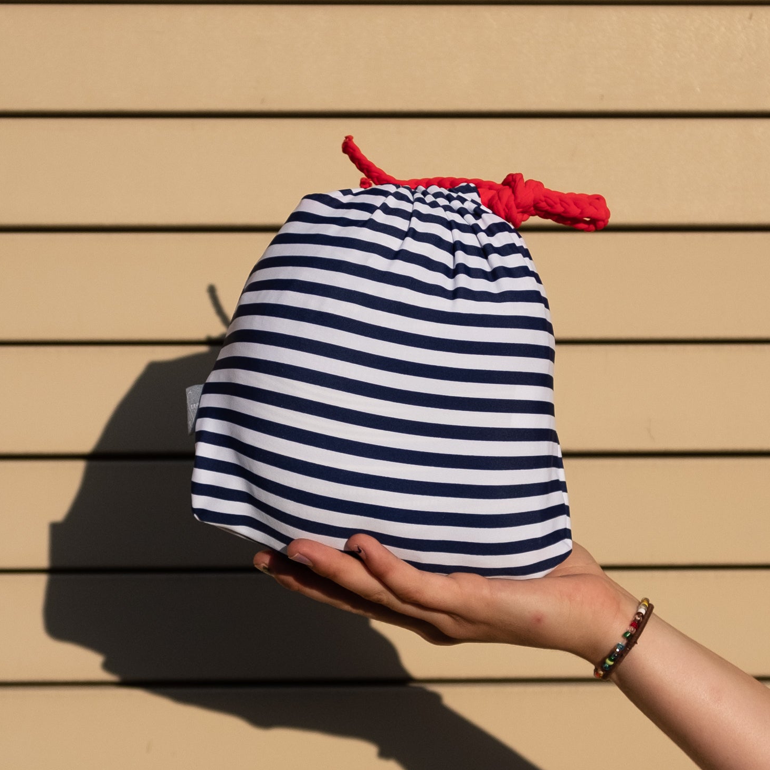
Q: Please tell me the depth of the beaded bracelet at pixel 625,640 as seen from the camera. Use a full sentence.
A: The estimated depth of the beaded bracelet at pixel 625,640 from the camera is 49.6 cm.
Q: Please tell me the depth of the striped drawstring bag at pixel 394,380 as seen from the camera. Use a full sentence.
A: The estimated depth of the striped drawstring bag at pixel 394,380 from the camera is 46.2 cm.
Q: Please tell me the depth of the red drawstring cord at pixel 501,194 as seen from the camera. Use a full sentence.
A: The estimated depth of the red drawstring cord at pixel 501,194 from the camera is 51.5 cm.
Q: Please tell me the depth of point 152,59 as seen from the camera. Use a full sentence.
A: The estimated depth of point 152,59 from the camera is 63.4 cm.
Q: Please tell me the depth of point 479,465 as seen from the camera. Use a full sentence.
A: The estimated depth of point 479,465 from the camera is 46.7 cm.
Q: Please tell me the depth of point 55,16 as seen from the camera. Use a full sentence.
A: The estimated depth of point 55,16 from the camera is 63.4 cm.
